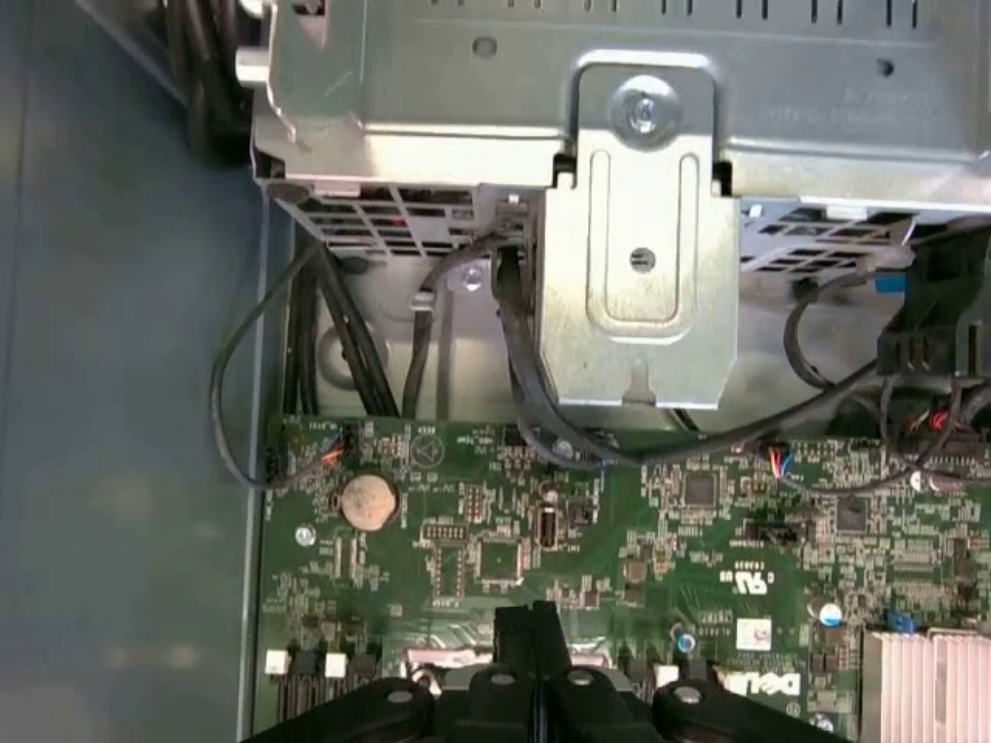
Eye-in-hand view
Query: For the metal drive cage, the stationary target, which direction must the coin battery be moved horizontally in the image?
Result: Right
Query: Image-space vertical direction needed to move the metal drive cage onto the coin battery: up or down?
Result: Down
Query: The metal drive cage doesn't move, so does the coin battery have to travel farther from the camera or closer to the camera to get to it?
Result: Closer
Query: Is the coin battery too wide to fit in a gripper that opens to 0.009 m?
Result: Yes
